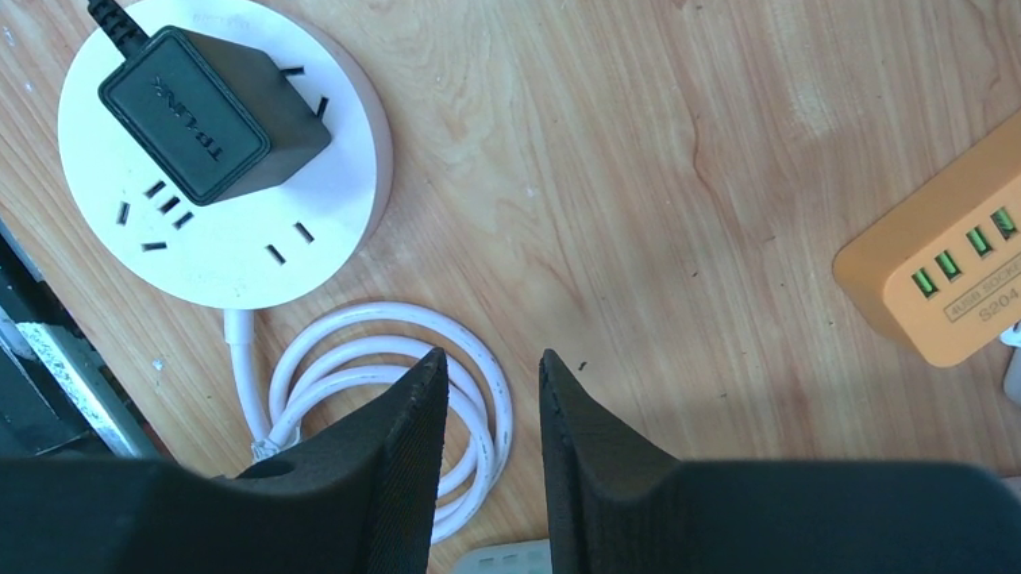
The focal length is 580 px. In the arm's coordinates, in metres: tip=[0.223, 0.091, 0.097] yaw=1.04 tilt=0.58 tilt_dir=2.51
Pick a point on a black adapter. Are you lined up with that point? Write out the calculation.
Black adapter: at (200, 97)
Spot straight below the gripper: (486, 274)
Offset right in the picture: about -0.067 m
Offset up in the picture: about 0.064 m
Picture right, in the arm's axes = (cos(yaw), sin(yaw)) = (cos(1.04), sin(1.04)) = (0.506, 0.862)
Picture up, in the arm's axes = (-sin(yaw), cos(yaw)) = (-0.862, 0.506)
Move = offset right * picture right + offset up * picture up = -0.067 * (0.506, 0.862) + 0.064 * (-0.862, 0.506) = (-0.089, -0.025) m
Target = tip + move = (0.223, 0.091) + (-0.089, -0.025) = (0.134, 0.066) m
Distance to move = sqrt((-0.089)^2 + (-0.025)^2) = 0.092 m
Lined up (within 0.02 m)? 0.092 >= 0.02, so no
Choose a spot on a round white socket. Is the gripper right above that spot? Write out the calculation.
Round white socket: at (241, 253)
Spot straight below the gripper: (486, 274)
Offset right in the picture: about -0.082 m
Offset up in the picture: about 0.016 m
Picture right, in the arm's axes = (cos(yaw), sin(yaw)) = (cos(1.04), sin(1.04)) = (0.506, 0.862)
Picture up, in the arm's axes = (-sin(yaw), cos(yaw)) = (-0.862, 0.506)
Move = offset right * picture right + offset up * picture up = -0.082 * (0.506, 0.862) + 0.016 * (-0.862, 0.506) = (-0.055, -0.063) m
Target = tip + move = (0.223, 0.091) + (-0.055, -0.063) = (0.168, 0.028) m
Distance to move = sqrt((-0.055)^2 + (-0.063)^2) = 0.084 m
Lined up (within 0.02 m)? 0.084 >= 0.02, so no
